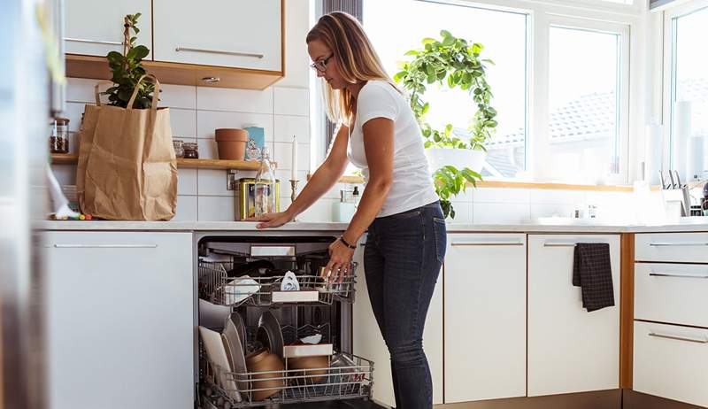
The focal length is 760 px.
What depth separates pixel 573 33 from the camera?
4.08 metres

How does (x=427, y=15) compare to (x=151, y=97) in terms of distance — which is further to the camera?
(x=427, y=15)

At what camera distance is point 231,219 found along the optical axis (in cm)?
305

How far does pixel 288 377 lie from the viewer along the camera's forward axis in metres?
2.22

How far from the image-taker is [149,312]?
7.52 feet

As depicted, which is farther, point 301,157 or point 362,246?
point 301,157

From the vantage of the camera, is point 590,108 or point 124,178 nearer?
point 124,178

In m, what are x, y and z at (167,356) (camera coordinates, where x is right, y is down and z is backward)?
(-0.57, 0.46, -2.31)

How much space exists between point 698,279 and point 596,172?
1208 millimetres

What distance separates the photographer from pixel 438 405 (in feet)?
9.07

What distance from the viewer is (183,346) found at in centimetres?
233

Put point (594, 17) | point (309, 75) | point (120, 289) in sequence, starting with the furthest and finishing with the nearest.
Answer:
point (594, 17) → point (309, 75) → point (120, 289)

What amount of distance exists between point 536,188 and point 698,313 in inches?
44.4

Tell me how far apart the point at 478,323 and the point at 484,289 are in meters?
0.13

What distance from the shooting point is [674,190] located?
11.9ft

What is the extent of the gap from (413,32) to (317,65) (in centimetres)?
149

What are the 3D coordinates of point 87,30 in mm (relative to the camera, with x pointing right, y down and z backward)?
(-908, -592, -2582)

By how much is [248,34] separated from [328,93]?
55 centimetres

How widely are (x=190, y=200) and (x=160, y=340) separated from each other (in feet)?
2.70

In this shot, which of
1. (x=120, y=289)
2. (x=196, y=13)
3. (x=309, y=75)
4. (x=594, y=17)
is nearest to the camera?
(x=120, y=289)

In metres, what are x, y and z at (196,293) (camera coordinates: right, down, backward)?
(-0.49, 0.28, -2.37)

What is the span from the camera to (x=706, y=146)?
3879mm

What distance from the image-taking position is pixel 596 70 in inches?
163
